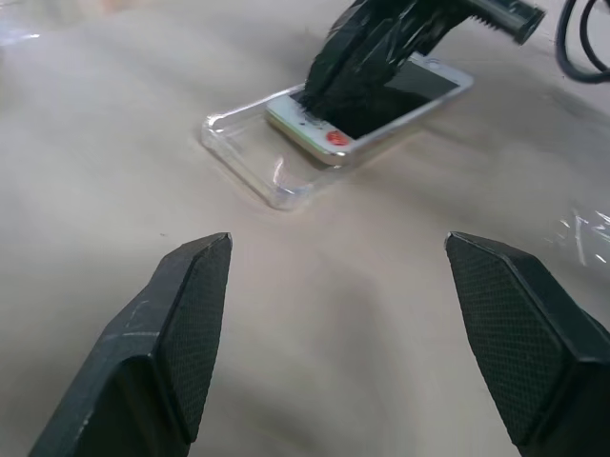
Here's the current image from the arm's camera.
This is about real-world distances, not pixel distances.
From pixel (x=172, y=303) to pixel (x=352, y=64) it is 137 mm.
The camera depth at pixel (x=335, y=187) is 170 mm.
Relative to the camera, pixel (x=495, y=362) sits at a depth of 76 mm.
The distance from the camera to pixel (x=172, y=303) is 64 mm.
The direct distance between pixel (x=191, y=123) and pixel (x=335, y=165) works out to 71 mm.
